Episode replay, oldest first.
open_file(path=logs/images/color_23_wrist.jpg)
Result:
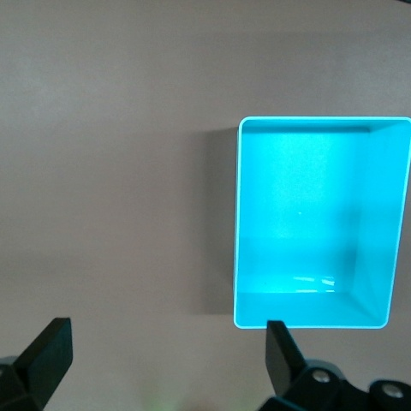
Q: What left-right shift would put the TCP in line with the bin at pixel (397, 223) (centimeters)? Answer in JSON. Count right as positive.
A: {"right_cm": 31.4}
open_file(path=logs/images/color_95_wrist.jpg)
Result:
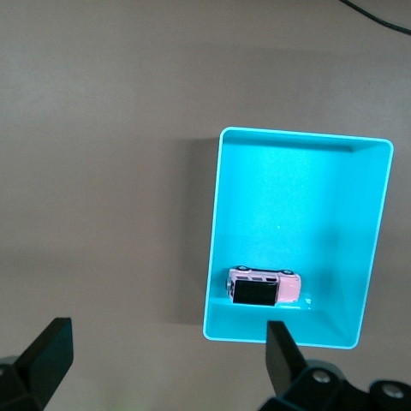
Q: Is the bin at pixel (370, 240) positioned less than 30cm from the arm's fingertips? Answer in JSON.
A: {"estimate": false}
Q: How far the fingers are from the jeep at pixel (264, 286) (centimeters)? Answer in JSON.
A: {"estimate_cm": 38.9}
